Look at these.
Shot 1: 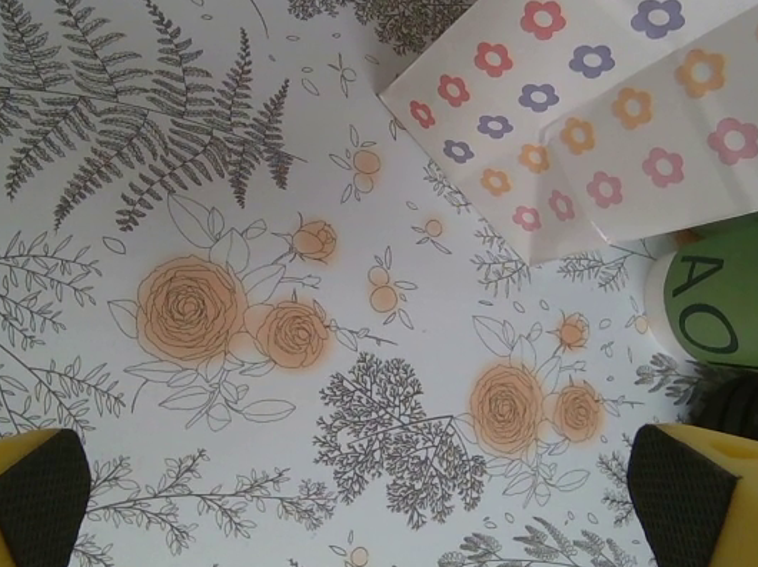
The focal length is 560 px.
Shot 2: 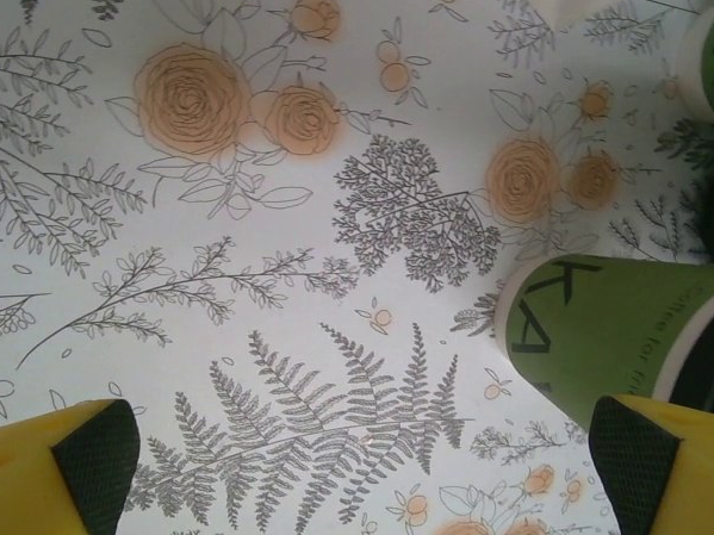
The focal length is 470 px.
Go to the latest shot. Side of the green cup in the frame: right.
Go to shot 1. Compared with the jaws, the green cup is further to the right in the image.
